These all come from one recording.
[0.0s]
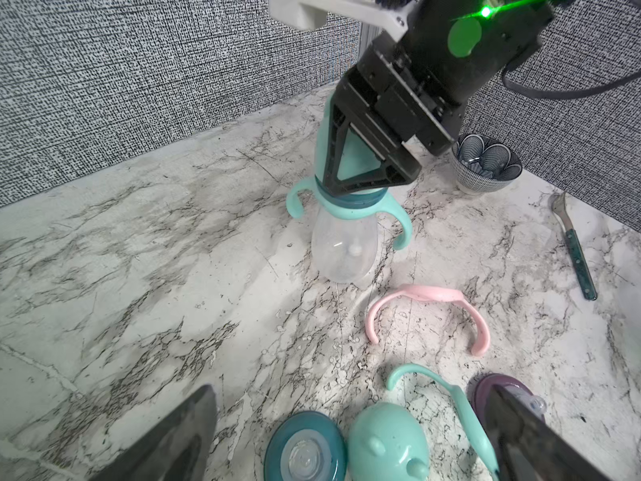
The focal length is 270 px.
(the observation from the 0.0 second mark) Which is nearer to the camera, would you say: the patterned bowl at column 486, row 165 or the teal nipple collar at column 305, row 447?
teal nipple collar
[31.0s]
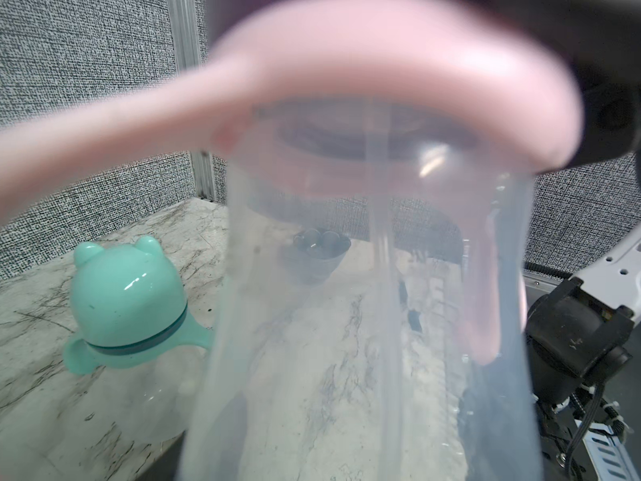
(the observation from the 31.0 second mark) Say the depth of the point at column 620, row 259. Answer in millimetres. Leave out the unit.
251
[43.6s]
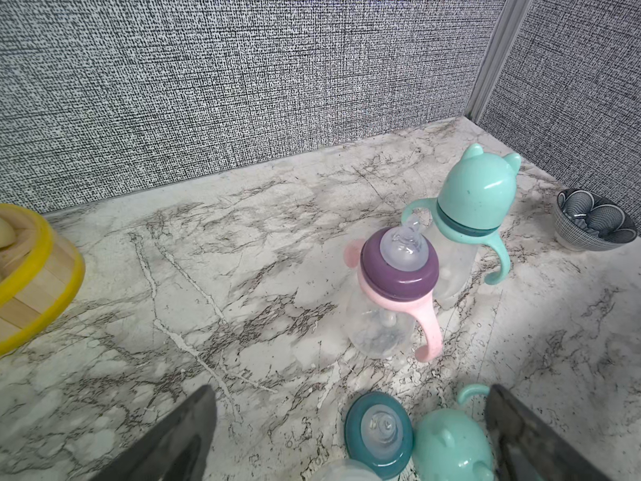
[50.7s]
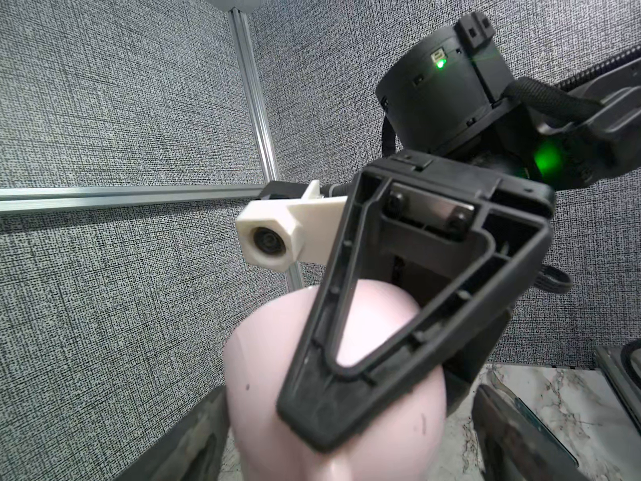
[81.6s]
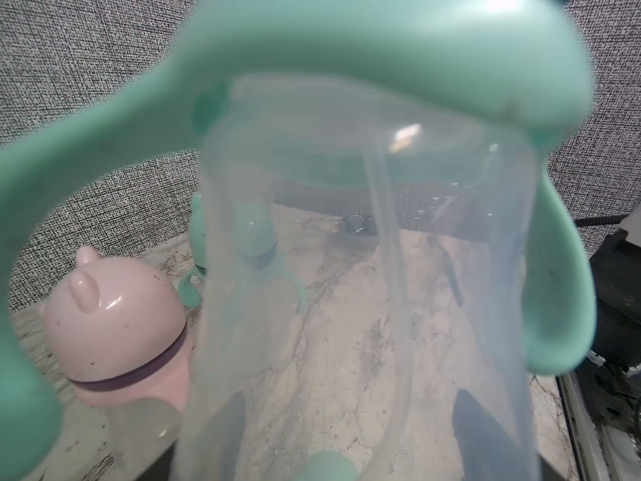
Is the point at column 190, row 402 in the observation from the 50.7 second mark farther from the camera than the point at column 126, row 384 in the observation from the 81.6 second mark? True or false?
True.
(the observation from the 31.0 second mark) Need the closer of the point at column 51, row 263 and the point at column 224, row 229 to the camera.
point at column 51, row 263
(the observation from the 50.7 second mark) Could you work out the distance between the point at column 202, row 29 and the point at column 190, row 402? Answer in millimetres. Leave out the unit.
807
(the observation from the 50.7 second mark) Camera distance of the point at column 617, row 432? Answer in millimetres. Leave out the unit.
326
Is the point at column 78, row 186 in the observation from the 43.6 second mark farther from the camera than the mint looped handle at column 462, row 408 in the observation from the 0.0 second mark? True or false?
True.
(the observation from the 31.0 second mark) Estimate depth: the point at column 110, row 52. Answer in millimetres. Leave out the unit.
515
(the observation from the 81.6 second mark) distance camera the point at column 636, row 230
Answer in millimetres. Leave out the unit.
233
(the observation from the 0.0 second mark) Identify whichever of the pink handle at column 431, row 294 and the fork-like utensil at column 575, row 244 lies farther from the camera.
fork-like utensil
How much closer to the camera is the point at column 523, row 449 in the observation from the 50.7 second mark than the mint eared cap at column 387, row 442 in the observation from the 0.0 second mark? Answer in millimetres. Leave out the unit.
128
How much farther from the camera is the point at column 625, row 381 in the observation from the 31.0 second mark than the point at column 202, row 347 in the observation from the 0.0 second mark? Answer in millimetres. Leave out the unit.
84
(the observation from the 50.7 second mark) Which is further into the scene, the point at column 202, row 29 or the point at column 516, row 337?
point at column 202, row 29
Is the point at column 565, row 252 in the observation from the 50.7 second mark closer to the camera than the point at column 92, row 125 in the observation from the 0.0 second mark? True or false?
False.
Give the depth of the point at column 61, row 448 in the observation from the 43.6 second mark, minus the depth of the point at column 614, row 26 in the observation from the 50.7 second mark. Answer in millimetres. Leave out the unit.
-158
